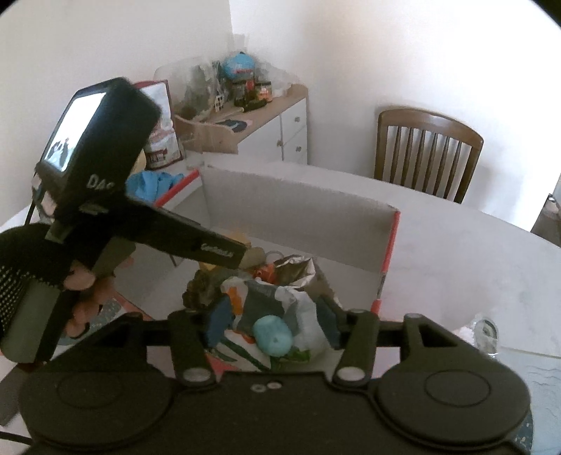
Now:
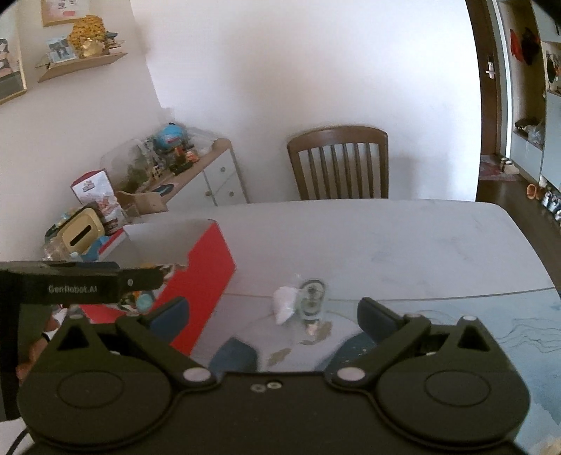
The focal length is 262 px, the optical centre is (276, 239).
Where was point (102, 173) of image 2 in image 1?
[162, 86]
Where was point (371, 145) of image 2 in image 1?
[463, 145]
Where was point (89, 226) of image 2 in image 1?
hidden
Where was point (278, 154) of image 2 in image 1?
[359, 120]
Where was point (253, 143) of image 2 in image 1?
[334, 99]
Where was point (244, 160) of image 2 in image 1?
[319, 115]
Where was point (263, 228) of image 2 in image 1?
hidden
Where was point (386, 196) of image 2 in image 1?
[460, 201]
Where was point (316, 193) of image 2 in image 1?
[391, 174]
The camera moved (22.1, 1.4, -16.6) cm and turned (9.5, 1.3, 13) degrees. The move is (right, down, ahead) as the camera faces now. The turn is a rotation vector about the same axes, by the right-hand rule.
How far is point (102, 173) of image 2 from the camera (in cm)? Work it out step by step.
In image 1: (162, 86)
Lens distortion: too large to triangulate
Depth ≈ 67.9 cm
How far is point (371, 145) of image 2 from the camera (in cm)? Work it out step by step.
In image 1: (463, 145)
Lens distortion: too large to triangulate
Depth ≈ 103.7 cm
